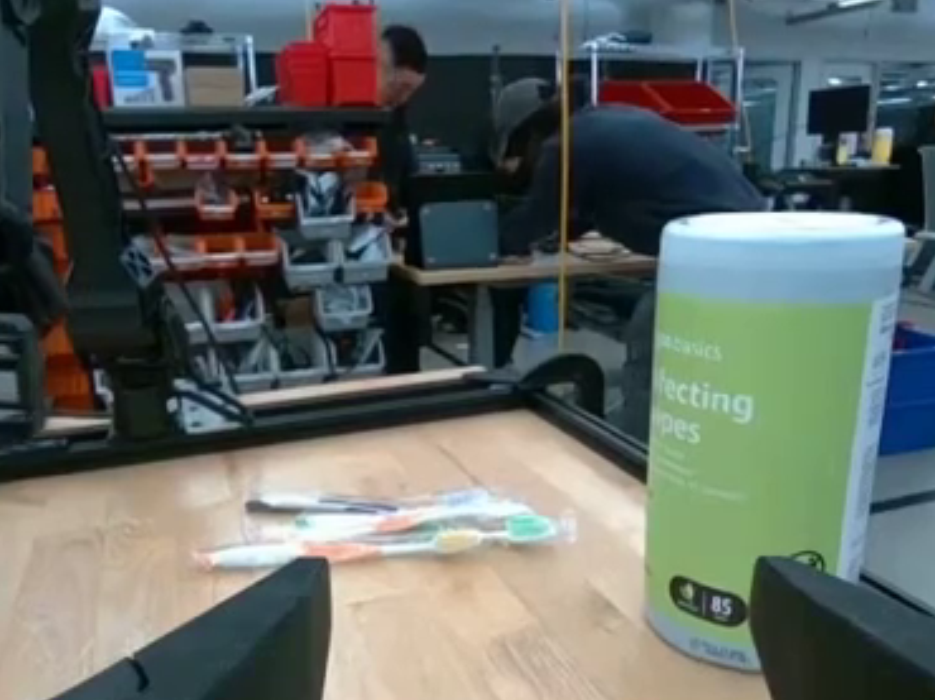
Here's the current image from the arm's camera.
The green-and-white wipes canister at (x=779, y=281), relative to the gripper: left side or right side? Right, judging by the image.
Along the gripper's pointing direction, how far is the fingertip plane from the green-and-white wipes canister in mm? Close to 244 millimetres.
